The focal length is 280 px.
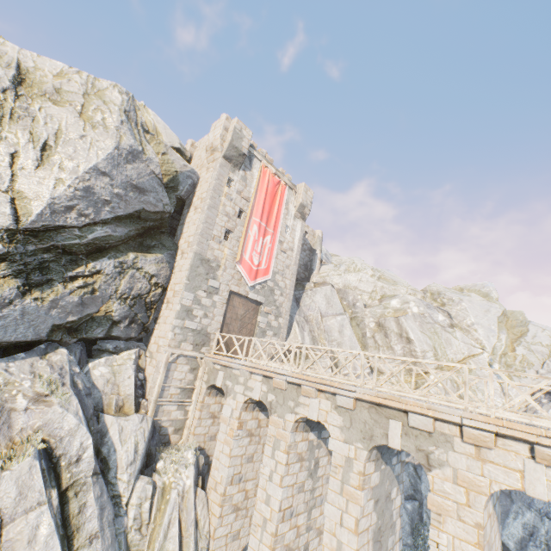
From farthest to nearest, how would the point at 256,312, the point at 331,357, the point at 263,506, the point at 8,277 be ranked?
the point at 331,357 > the point at 256,312 > the point at 263,506 > the point at 8,277

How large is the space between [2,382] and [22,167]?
7699mm

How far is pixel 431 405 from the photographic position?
25.4 ft

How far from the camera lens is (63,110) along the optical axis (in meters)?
12.3

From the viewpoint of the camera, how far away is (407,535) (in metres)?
14.9

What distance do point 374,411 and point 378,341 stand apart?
17.6m

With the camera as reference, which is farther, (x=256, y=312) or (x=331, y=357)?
(x=331, y=357)

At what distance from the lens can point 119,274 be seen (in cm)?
1329

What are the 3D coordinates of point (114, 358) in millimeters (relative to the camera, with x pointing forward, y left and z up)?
(13328, 7809, -4019)

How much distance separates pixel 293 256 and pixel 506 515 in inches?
767

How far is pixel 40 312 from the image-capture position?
1027 centimetres

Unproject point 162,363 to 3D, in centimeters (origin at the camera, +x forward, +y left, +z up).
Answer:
(1374, 565, -440)

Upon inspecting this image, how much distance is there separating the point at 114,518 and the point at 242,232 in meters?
14.8

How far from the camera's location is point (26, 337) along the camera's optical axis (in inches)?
393

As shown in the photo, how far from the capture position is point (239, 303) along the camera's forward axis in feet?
58.9

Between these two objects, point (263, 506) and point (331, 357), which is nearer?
point (263, 506)

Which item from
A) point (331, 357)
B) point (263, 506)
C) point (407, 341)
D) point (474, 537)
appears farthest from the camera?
point (407, 341)

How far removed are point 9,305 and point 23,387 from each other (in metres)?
2.86

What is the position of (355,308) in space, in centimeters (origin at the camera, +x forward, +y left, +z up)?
(2758, -797, -332)

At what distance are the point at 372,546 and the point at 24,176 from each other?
17.4 meters

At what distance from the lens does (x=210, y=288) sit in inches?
635

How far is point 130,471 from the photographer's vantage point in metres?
10.8

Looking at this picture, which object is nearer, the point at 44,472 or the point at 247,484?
the point at 44,472
